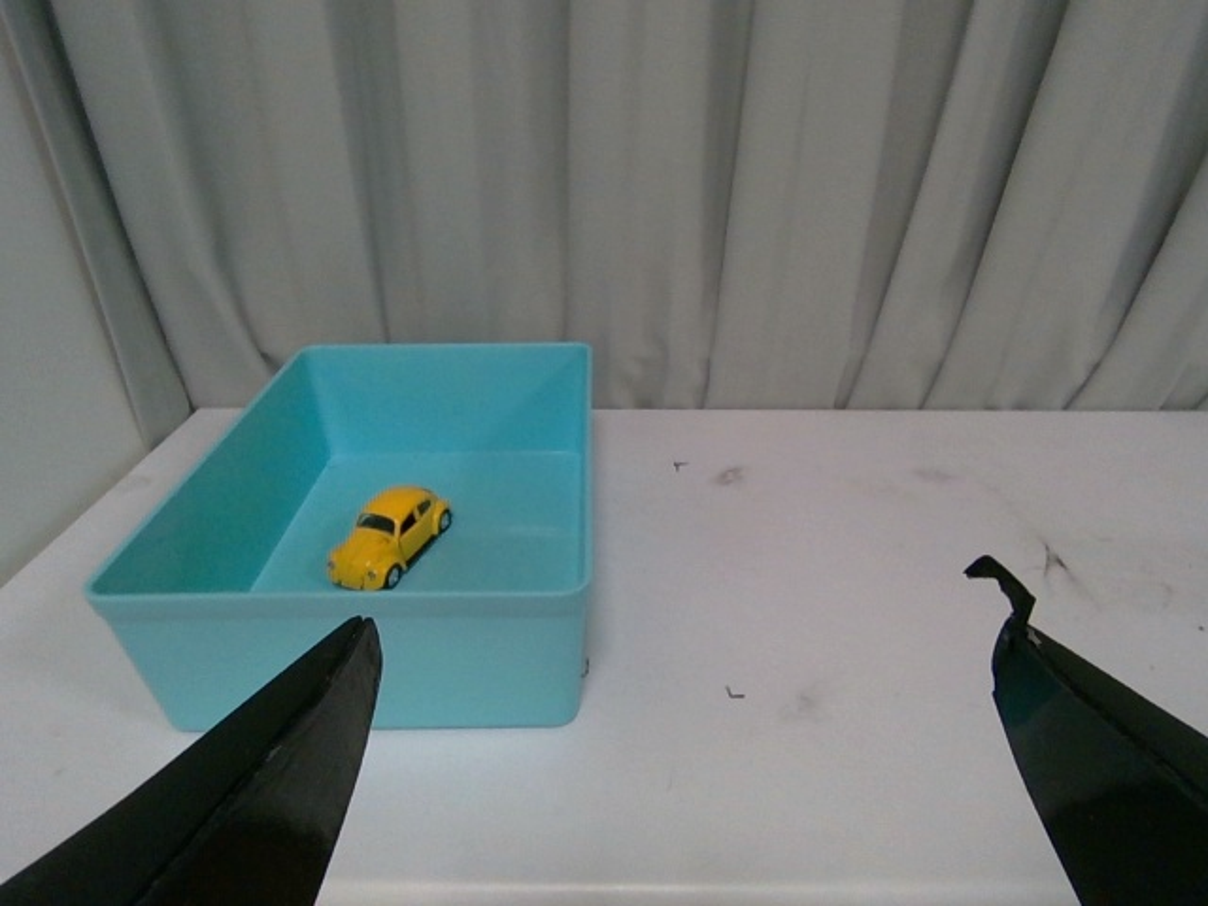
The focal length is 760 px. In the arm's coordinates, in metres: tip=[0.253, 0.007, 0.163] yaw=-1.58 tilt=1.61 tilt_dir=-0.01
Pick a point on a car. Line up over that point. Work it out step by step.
Car: at (397, 527)
Where the gripper would land: below the picture
Gap right in the picture ≈ -0.139 m
Gap up in the picture ≈ 0.335 m
Picture right, in the arm's axes = (cos(yaw), sin(yaw)) = (cos(-1.58), sin(-1.58)) = (-0.009, -1.000)
Picture up, in the arm's axes = (-sin(yaw), cos(yaw)) = (1.000, -0.009)
Move = gap right * picture right + gap up * picture up = -0.139 * (-0.009, -1.000) + 0.335 * (1.000, -0.009) = (0.336, 0.136) m
New position = tip + move = (0.253, 0.007) + (0.336, 0.136) = (0.589, 0.143) m
Distance to move = sqrt(0.336^2 + 0.136^2) = 0.362 m
Lined up to begin with (within 0.02 m)? 0.362 >= 0.02, so no
